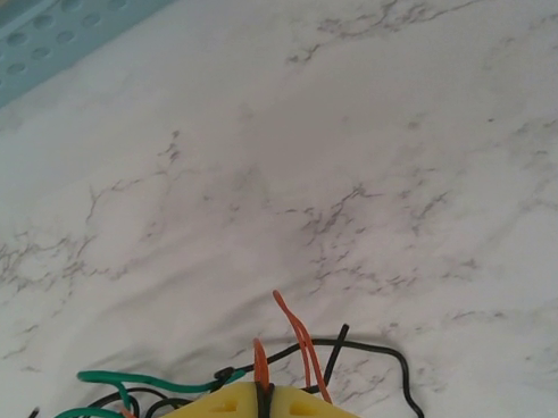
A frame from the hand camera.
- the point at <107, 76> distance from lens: 23 centimeters.
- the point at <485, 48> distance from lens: 20 centimeters.
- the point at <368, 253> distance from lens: 20 centimeters.
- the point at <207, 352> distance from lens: 21 centimeters.
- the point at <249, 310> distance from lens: 20 centimeters.
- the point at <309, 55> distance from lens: 21 centimeters.
